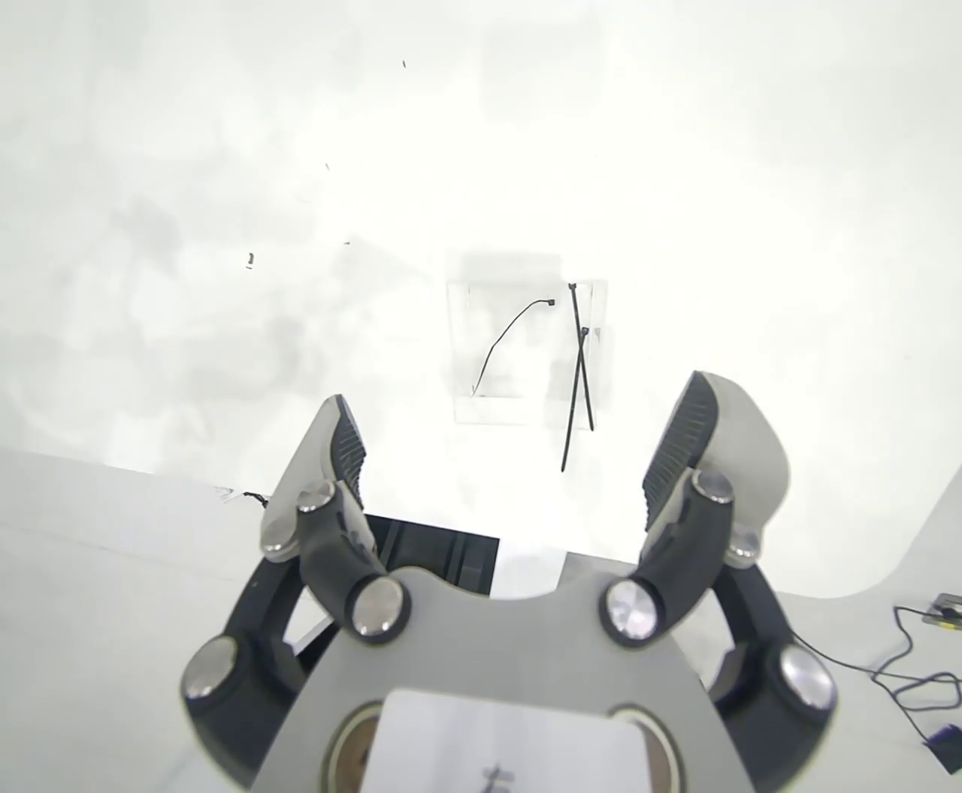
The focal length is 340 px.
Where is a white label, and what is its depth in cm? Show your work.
Pixel: (432, 742)
Edge pixels: (374, 741), (643, 741)
Size in the image = 643 - 374 = 269 px
Actual size ≈ 3.7 cm
Depth = focal length * actual size / size in the image = 340 * 3.7 / 269 = 4.7 cm
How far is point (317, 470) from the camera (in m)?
0.090
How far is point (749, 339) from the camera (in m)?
0.222
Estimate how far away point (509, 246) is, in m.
0.222
